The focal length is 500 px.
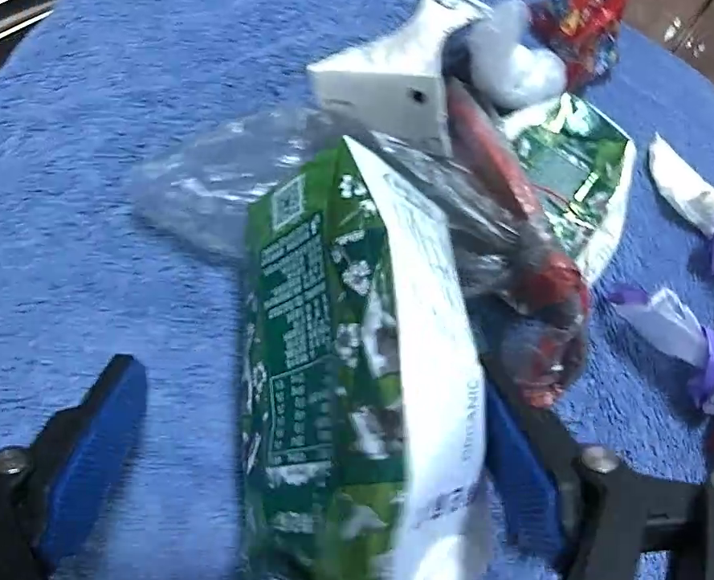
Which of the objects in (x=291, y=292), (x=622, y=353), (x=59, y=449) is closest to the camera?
(x=59, y=449)

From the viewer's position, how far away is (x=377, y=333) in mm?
98

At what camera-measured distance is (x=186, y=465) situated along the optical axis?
0.133 metres

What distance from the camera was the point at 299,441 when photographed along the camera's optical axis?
10.8cm

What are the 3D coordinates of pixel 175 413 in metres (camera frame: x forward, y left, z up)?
(0.139, 0.053, -0.038)

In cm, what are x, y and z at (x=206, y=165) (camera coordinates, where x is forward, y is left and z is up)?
(15.9, 5.1, 4.2)

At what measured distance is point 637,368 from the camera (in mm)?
200

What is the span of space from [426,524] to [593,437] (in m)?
0.122

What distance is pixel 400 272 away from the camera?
0.100m

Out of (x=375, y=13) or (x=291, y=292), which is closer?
(x=291, y=292)

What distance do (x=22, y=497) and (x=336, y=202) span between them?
0.305ft

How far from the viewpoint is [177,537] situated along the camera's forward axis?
0.123 meters

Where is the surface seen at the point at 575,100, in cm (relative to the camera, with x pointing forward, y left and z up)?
(22.5, -11.6, 9.4)

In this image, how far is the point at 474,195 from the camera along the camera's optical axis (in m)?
0.164

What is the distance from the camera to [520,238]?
15.7 centimetres

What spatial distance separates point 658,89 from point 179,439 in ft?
1.410

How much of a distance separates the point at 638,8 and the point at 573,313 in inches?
39.06

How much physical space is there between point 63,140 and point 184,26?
93mm

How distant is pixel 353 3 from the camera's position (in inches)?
10.12

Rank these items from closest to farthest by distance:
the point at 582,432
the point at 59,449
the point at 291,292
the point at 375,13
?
the point at 59,449
the point at 291,292
the point at 582,432
the point at 375,13

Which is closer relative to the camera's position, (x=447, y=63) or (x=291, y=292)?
(x=291, y=292)

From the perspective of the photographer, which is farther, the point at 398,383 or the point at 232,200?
the point at 232,200

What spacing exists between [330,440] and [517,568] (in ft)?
0.334
